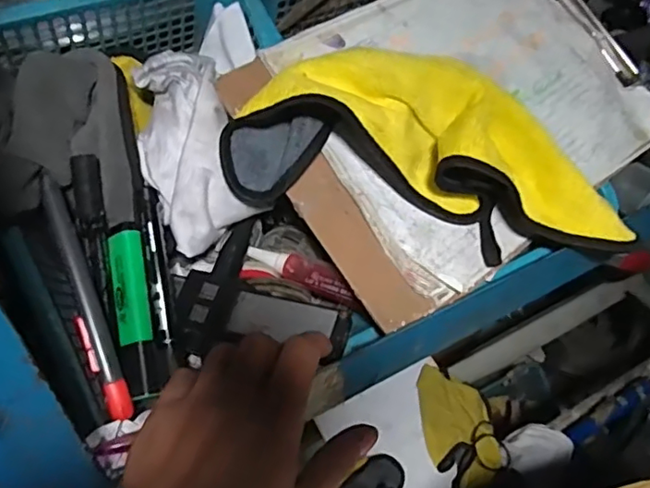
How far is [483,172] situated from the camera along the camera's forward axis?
384 mm

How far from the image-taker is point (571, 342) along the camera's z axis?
181.8cm

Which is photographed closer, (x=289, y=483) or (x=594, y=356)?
(x=289, y=483)

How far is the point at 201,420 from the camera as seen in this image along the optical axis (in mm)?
297

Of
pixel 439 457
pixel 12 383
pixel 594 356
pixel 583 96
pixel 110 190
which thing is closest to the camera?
pixel 12 383

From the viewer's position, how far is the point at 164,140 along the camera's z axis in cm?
38.8

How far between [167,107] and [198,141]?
0.121ft

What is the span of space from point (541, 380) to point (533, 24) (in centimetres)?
126.0

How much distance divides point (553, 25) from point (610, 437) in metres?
1.389

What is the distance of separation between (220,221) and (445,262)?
0.534 ft

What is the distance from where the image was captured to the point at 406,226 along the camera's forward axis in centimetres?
41.7

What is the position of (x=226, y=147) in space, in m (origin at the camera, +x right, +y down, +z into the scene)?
(-0.066, -0.065, 0.392)

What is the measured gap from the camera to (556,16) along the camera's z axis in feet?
1.737

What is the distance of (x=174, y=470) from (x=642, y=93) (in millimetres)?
497

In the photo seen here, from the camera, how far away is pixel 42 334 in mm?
358

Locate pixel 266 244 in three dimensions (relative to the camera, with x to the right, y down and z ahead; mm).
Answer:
(-47, 0, 467)

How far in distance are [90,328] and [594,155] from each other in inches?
16.10

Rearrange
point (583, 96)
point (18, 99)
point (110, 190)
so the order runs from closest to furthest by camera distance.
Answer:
1. point (18, 99)
2. point (110, 190)
3. point (583, 96)

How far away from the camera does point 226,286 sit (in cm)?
41.0

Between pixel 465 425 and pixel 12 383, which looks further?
pixel 465 425

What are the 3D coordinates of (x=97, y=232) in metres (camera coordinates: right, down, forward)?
(-0.147, -0.007, 0.379)

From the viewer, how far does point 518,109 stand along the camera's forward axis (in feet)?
1.372

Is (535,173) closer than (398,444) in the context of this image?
Yes
